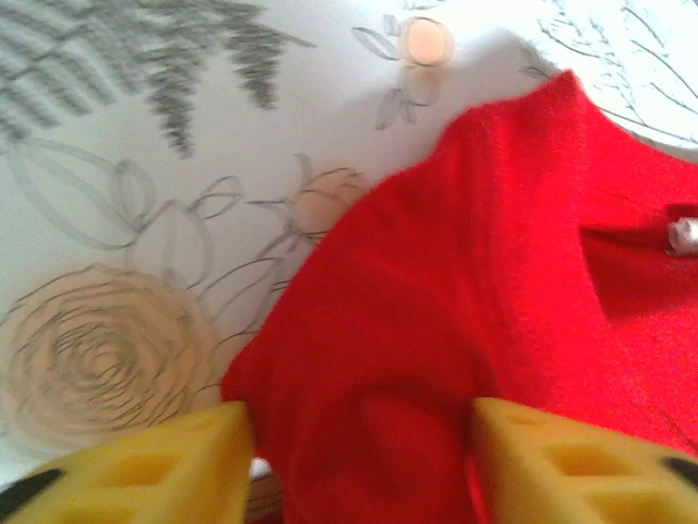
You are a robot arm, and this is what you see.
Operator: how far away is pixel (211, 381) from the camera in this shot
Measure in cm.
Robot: 9.4 cm
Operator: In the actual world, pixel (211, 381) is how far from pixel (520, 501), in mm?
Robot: 65 mm
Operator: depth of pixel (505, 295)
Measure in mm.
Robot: 92 mm
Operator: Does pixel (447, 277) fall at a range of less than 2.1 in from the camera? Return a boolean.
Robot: false
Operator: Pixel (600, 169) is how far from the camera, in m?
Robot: 0.115 m
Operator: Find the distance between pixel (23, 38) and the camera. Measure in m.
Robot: 0.072 m
